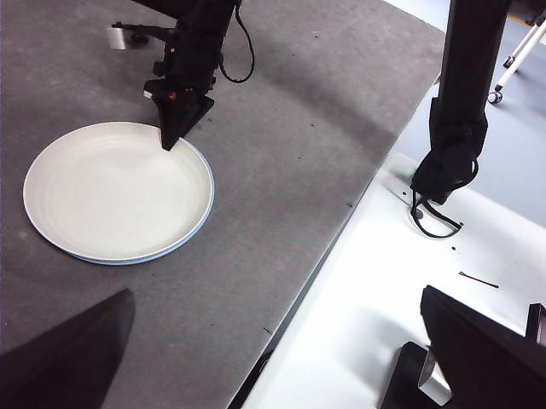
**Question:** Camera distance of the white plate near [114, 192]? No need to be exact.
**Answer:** ~49 cm

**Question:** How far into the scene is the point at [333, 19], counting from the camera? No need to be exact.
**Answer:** ~85 cm

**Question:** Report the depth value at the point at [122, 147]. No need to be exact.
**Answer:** ~53 cm

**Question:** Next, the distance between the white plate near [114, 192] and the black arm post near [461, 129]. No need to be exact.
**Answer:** ~45 cm

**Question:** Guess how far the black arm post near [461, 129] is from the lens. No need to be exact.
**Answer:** ~50 cm

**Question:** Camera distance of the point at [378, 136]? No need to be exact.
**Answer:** ~66 cm

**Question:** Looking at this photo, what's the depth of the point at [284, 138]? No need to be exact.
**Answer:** ~61 cm

